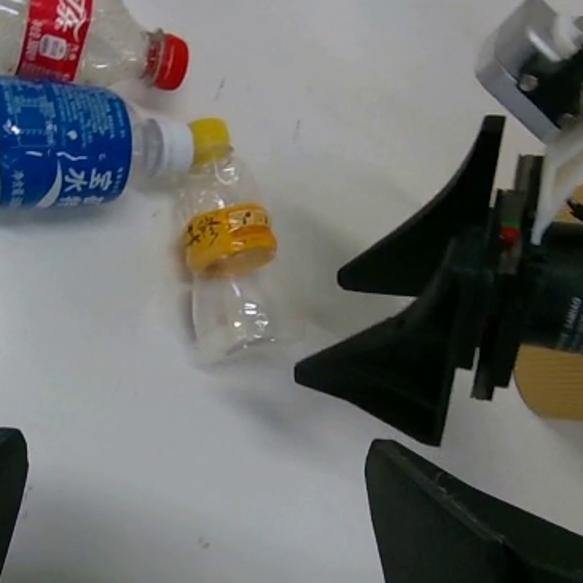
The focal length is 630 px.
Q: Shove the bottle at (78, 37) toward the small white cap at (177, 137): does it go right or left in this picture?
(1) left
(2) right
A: 2
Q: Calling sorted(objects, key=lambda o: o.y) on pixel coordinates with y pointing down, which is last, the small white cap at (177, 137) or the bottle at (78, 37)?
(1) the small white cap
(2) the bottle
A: 1
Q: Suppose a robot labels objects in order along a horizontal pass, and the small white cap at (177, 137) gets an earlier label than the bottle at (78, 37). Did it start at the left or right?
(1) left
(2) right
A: 2
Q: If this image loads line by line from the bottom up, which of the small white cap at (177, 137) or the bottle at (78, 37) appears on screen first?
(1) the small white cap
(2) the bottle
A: 1
